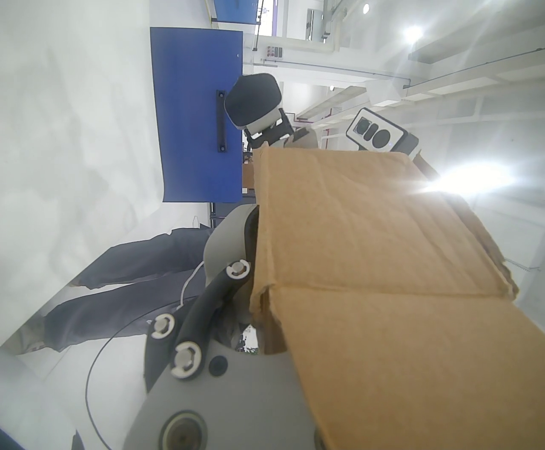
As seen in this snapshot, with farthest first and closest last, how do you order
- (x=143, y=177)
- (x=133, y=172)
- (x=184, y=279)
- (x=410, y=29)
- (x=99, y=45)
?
(x=410, y=29) > (x=184, y=279) > (x=143, y=177) > (x=133, y=172) > (x=99, y=45)

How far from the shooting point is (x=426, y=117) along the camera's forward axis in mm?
4146

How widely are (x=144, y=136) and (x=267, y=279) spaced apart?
40.7cm

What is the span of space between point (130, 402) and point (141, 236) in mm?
1247

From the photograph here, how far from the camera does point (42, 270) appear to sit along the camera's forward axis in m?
0.17

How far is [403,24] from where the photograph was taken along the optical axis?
378.8 centimetres

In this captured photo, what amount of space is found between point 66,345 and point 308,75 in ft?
18.84

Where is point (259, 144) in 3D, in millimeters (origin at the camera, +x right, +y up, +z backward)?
(-6, 89, -224)

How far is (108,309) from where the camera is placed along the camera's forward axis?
680 millimetres

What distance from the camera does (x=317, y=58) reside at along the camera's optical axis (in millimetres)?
4319

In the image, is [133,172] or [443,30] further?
[443,30]

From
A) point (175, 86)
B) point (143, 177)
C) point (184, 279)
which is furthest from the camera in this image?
point (184, 279)

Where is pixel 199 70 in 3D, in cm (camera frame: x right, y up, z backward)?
(-15.1, 35.4, -45.5)

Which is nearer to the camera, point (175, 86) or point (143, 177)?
point (143, 177)

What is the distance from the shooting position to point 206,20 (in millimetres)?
3502

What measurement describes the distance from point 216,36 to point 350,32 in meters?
6.28

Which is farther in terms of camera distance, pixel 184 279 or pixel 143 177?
pixel 184 279

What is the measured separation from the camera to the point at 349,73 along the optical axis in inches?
170.22

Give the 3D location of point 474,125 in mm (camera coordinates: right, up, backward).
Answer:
(3921, 1846, -3485)

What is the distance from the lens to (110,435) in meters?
1.15

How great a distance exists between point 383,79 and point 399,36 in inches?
35.02

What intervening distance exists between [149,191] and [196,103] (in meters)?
0.25

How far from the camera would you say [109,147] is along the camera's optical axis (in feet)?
0.86
